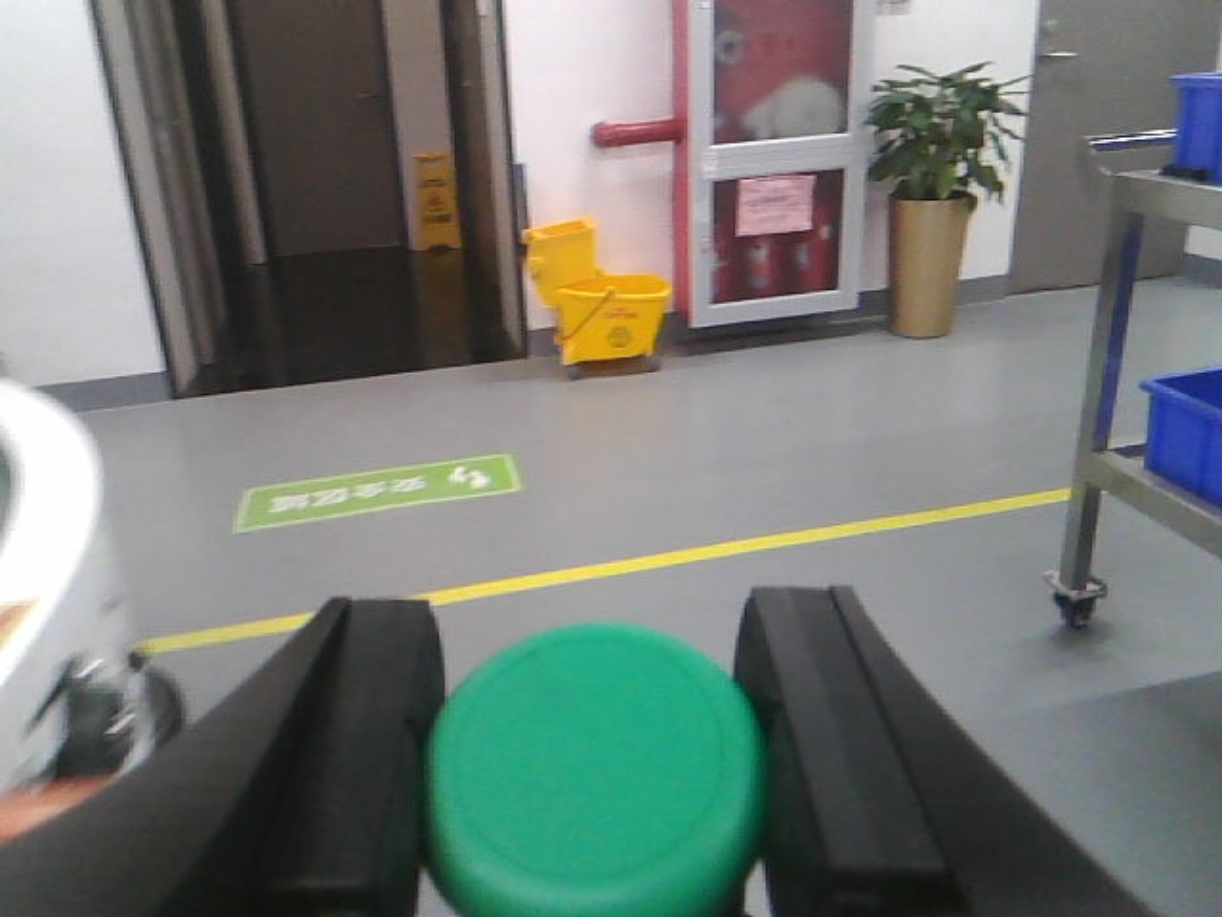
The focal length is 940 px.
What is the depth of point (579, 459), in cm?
277.1
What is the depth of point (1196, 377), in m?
1.616
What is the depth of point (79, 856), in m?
0.070
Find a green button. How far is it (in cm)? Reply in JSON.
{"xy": [596, 791], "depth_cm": 8.9}
